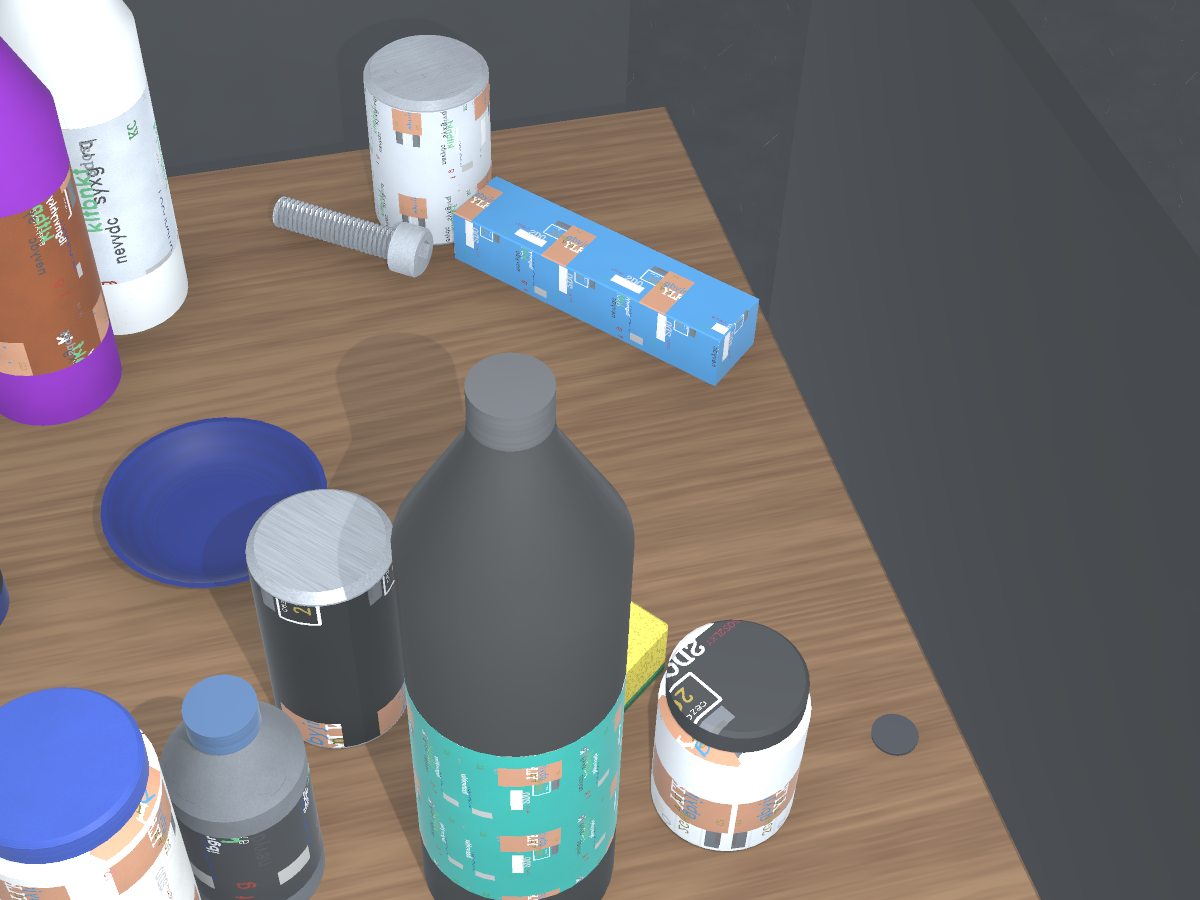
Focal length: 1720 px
Camera distance of the box at (x=606, y=279) in inches?
Answer: about 39.5 inches
The coin at (x=894, y=734) or the can at (x=427, y=130): which one is farther away from the camera?
Answer: the can
Which is the closer of the two, the surface at (x=42, y=337) or the surface at (x=902, y=279)?
Answer: the surface at (x=42, y=337)
Could you tell me how far apart the box at (x=606, y=279) and the coin at (x=894, y=734) really are in inches?
Answer: about 12.6 inches
